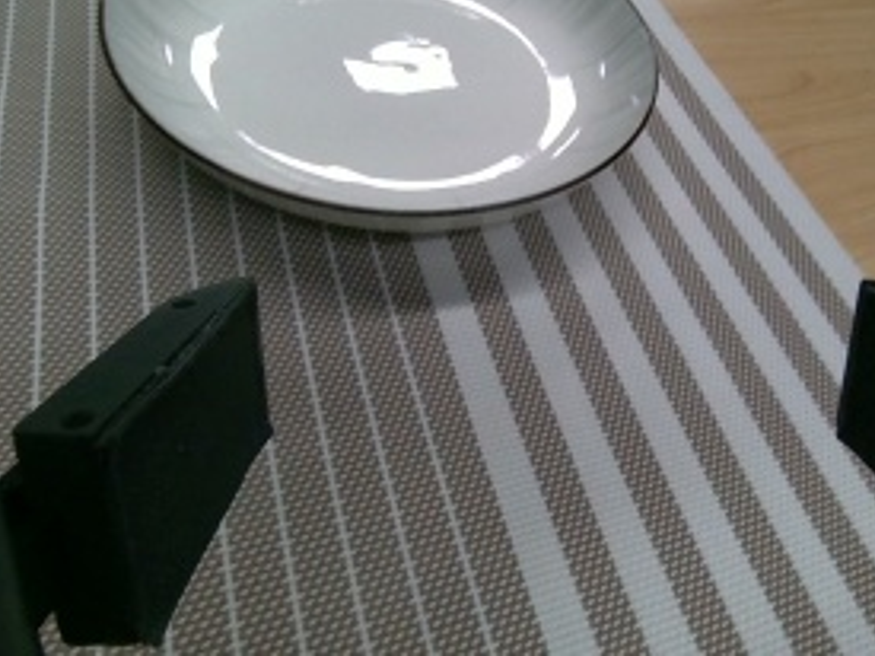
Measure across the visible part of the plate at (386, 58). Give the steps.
True size ≈ 17.1 cm
Edge pixels: (109, 62), (653, 62)
Apparent size = 653 - 109 = 544 px
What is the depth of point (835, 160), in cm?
27.7
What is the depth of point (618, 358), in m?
0.201
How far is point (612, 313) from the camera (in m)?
0.210
